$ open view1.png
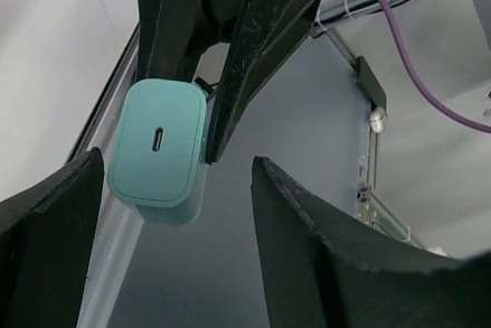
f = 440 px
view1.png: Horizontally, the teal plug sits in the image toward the left.
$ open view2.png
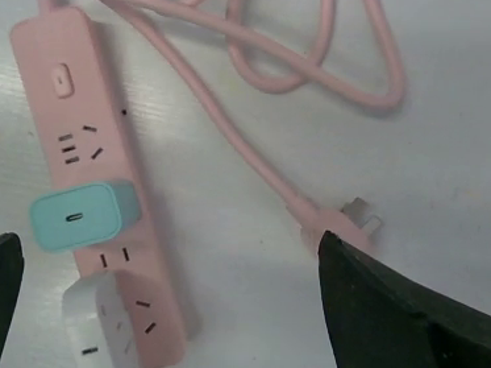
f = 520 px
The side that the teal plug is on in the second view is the left.
